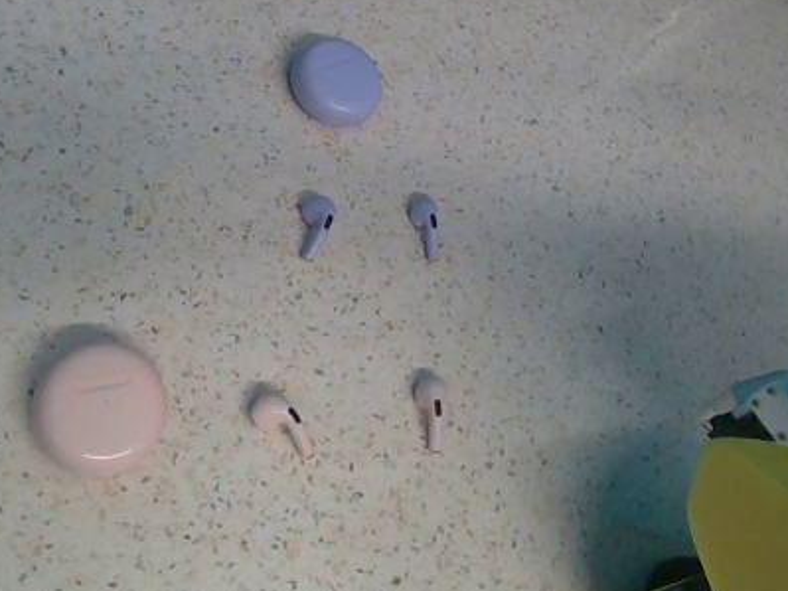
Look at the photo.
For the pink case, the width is 0.048 m.
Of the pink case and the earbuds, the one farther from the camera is the earbuds.
